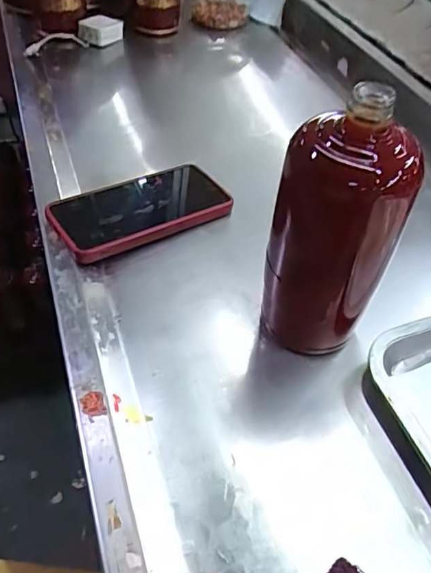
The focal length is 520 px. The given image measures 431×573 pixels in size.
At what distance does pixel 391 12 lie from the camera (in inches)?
36.99

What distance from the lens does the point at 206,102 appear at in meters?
0.999

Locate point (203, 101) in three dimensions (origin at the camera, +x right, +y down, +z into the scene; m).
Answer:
(-0.023, -0.351, 0.996)

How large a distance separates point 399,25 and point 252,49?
0.253m

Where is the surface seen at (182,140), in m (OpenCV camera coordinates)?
(-0.066, -0.292, 1.043)

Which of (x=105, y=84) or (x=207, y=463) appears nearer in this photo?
(x=207, y=463)

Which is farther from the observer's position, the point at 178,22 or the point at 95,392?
the point at 178,22

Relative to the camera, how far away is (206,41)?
913 millimetres

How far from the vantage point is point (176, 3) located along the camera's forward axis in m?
0.861

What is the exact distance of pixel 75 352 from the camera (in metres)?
0.388

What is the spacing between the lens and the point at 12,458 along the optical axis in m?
1.056

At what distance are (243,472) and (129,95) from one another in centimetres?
74.2

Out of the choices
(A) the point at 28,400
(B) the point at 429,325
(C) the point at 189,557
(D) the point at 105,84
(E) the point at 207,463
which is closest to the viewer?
(C) the point at 189,557

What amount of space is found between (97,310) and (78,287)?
0.031 meters

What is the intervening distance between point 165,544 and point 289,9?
926mm

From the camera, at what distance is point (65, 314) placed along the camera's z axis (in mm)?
412

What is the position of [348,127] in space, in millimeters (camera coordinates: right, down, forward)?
(78, -93, 307)

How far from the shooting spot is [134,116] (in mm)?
942

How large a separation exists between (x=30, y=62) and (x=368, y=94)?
2.022 ft

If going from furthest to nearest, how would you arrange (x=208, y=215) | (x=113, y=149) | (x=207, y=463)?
(x=113, y=149) > (x=208, y=215) > (x=207, y=463)

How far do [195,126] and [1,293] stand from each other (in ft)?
1.665

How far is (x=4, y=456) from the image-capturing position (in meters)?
1.058

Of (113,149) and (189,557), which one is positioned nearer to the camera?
(189,557)
